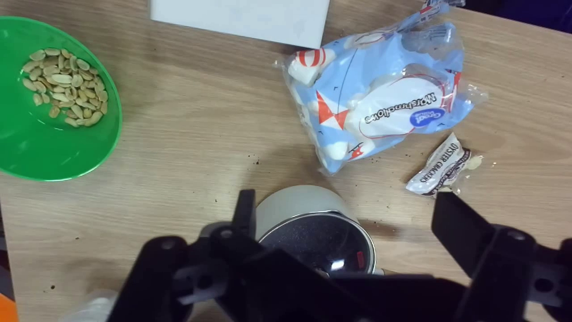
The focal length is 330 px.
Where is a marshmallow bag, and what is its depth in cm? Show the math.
Location: (379, 93)
Edge pixels: (300, 119), (463, 54)
Size in the image = √((463 − 300)² + (119 − 54)²) = 175 px
Actual size ≈ 18.2 cm
Distance = focal length × actual size / size in the image = 330 × 18.2 / 175 = 34.3 cm
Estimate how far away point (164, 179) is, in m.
0.427
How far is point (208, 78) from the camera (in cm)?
38.8
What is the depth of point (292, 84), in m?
0.362
